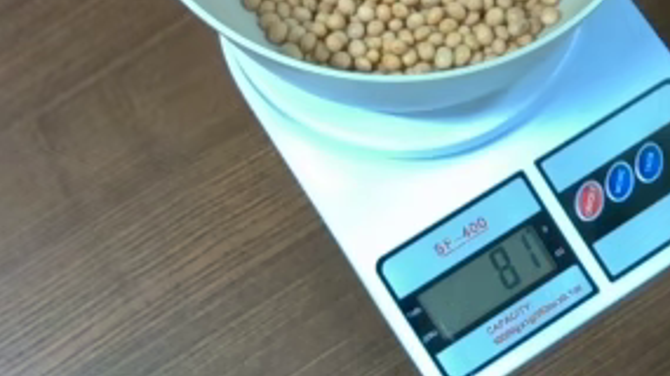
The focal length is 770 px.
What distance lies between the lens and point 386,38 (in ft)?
0.884

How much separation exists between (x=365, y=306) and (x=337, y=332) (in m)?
0.015

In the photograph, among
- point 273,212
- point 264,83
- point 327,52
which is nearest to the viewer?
point 327,52

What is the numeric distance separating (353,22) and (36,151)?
14.9 cm

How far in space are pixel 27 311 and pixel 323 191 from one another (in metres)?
0.128

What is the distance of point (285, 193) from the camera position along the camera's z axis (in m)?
0.321

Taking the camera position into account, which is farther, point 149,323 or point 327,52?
point 149,323

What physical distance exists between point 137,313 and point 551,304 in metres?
0.162

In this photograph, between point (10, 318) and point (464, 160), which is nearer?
point (464, 160)

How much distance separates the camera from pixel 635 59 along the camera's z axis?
0.964ft

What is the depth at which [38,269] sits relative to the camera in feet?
1.066

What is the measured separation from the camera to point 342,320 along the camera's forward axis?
0.303 meters

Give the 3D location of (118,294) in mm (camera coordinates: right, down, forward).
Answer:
(-84, 43, 318)

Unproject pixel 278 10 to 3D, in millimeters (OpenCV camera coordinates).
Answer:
(-18, -61, 282)

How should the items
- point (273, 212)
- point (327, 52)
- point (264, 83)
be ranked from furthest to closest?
point (273, 212)
point (264, 83)
point (327, 52)

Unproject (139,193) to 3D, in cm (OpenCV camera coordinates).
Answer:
(-7.7, 0.4, 32.9)

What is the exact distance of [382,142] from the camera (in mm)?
284

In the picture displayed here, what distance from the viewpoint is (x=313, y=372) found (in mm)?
299

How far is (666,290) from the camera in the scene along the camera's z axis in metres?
0.290

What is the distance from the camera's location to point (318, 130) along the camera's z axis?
0.290 metres

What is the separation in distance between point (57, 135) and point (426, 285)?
16.7cm

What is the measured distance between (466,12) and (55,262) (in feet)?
0.619

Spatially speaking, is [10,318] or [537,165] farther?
[10,318]
